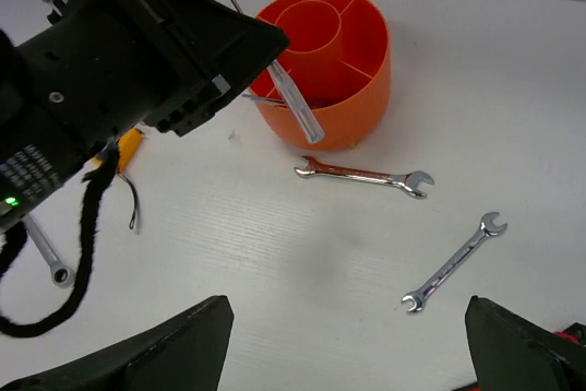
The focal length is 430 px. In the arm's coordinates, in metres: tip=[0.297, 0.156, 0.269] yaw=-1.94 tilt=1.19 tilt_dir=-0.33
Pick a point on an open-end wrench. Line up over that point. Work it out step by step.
Open-end wrench: pixel (61, 272)
Where the gripper would land: (382, 361)
Gap right in the picture ≈ -0.352 m
Gap up in the picture ≈ 0.097 m
Picture right, in the arm's axes = (cos(yaw), sin(yaw)) = (cos(-1.94), sin(-1.94)) = (-0.361, -0.933)
Picture up, in the arm's axes = (-sin(yaw), cos(yaw)) = (0.933, -0.361)
Move = gap right × picture right + gap up × picture up = -0.352 × (-0.361, -0.933) + 0.097 × (0.933, -0.361) = (0.218, 0.293) m
New position = tip + move = (0.297, 0.156) + (0.218, 0.293) = (0.515, 0.449) m
Distance to move = √(0.218² + 0.293²) = 0.365 m
Lined up already (within 0.02 m)? 0.365 ≥ 0.02, so no
